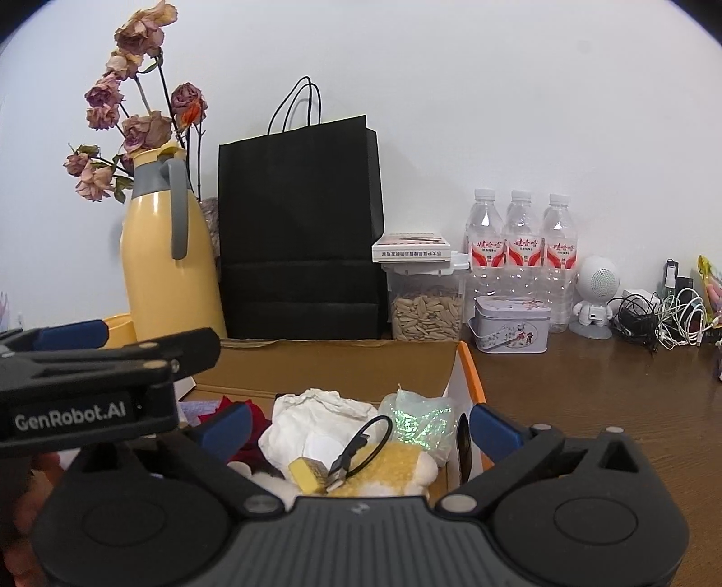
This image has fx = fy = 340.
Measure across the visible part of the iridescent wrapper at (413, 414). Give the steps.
Physical size: about 5.7 cm
Endpoints: (384, 398), (453, 437)
Apparent size = sqrt((453 - 384)^2 + (437 - 398)^2) = 79 px
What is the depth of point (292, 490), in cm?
16.1
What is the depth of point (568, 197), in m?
0.442
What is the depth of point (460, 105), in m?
0.456
